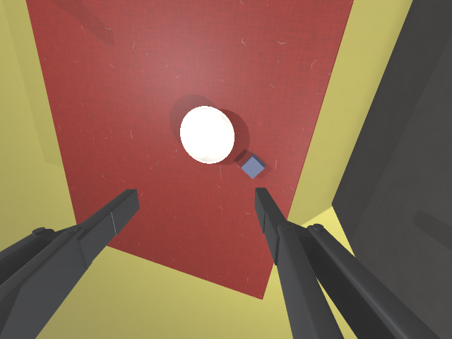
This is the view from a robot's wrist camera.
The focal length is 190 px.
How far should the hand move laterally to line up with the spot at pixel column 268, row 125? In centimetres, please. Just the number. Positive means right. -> 10
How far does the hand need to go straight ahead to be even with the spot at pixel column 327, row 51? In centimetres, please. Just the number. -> 20
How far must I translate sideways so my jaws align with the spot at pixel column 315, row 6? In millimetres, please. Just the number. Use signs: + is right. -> 154
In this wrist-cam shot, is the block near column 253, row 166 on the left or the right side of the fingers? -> right
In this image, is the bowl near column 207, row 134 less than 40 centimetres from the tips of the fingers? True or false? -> True
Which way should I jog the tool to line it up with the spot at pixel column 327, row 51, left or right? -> right
